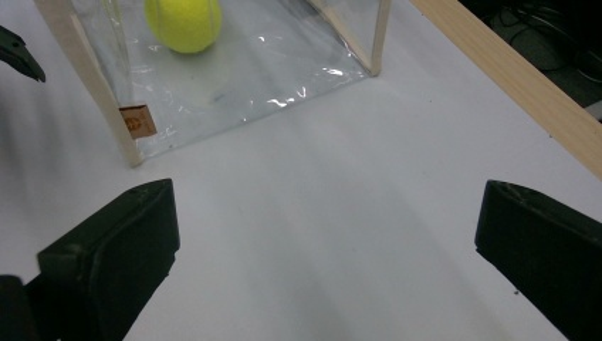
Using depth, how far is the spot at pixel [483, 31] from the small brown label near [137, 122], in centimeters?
42.8cm
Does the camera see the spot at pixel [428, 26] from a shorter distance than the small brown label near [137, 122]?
no
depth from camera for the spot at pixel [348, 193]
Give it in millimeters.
252mm
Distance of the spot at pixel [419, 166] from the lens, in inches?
10.6in
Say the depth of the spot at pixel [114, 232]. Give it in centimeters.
6.0cm
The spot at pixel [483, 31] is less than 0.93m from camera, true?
yes
